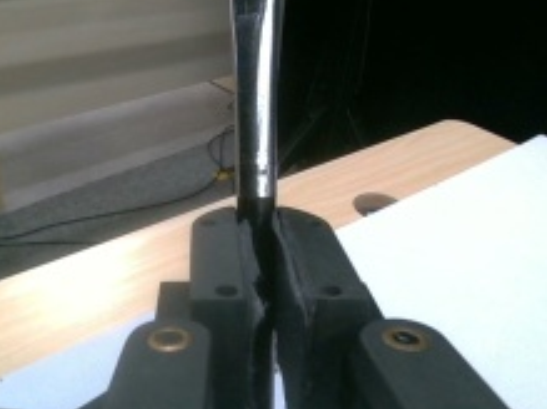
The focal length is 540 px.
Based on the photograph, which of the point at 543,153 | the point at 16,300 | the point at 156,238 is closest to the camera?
the point at 16,300

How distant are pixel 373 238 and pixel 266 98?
35.8 cm

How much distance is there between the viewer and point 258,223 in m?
0.086

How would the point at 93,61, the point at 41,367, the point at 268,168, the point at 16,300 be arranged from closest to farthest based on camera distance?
the point at 268,168, the point at 41,367, the point at 16,300, the point at 93,61

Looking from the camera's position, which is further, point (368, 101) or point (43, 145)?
point (43, 145)

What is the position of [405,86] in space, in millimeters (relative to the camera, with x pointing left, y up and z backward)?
(-329, 300, -1432)

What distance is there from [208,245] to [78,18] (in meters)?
1.430

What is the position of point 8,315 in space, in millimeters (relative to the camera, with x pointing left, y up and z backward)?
(175, -74, -336)

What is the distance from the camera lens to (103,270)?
385mm

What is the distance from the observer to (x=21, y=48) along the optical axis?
49.68 inches

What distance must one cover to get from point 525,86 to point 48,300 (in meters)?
1.092

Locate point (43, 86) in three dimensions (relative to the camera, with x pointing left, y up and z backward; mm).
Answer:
(599, 310, -1351)

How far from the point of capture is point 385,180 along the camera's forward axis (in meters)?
0.553

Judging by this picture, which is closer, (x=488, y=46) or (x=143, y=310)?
(x=143, y=310)

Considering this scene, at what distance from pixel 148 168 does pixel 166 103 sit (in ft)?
1.599

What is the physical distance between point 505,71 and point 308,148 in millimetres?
588

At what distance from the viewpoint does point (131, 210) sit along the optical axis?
156.2 centimetres

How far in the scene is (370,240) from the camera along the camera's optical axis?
430 millimetres

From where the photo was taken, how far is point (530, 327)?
1.225ft

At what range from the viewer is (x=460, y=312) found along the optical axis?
0.375 m

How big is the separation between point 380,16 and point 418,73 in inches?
7.22

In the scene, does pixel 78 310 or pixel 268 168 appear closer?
pixel 268 168

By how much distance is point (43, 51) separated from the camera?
1309 millimetres
